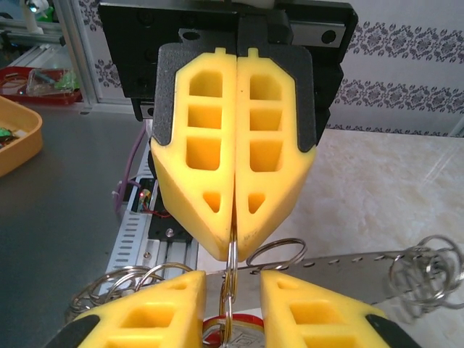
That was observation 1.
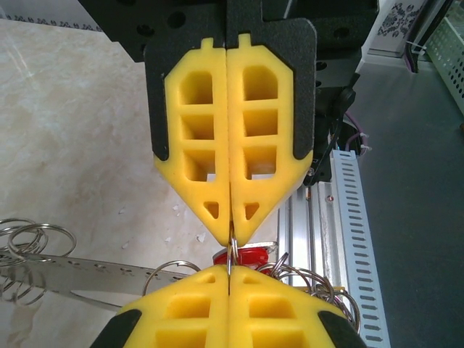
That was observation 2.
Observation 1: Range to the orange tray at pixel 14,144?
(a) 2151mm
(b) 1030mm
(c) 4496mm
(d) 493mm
d
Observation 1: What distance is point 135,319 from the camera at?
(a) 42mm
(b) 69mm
b
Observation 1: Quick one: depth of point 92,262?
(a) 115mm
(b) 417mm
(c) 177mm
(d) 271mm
b
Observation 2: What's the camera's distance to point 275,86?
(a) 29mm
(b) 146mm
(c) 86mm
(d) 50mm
c
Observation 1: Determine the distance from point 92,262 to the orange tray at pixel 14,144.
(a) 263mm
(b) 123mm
a
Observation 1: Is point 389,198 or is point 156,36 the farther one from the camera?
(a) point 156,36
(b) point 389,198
b
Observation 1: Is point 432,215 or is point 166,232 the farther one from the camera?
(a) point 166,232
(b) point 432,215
b
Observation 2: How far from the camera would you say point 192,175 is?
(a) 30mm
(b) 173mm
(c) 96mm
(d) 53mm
c
